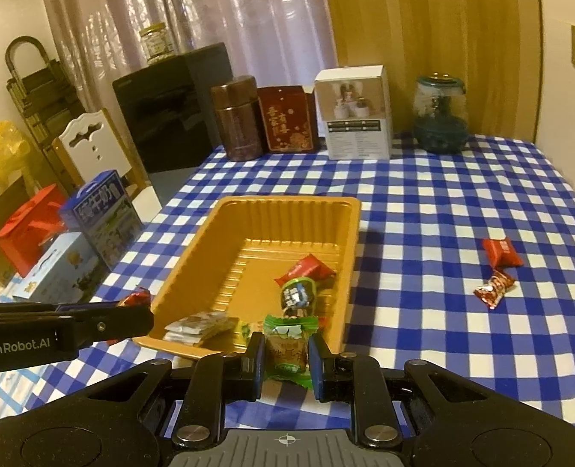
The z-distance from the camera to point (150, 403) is 64 millimetres.
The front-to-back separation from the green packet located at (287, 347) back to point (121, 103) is 778 millimetres.
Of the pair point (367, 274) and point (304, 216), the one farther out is point (304, 216).
